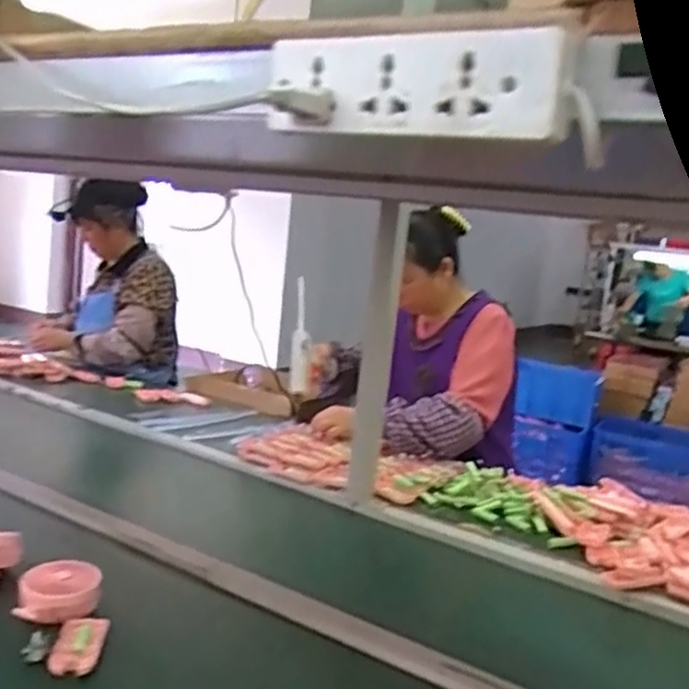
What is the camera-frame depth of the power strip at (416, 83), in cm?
35.6
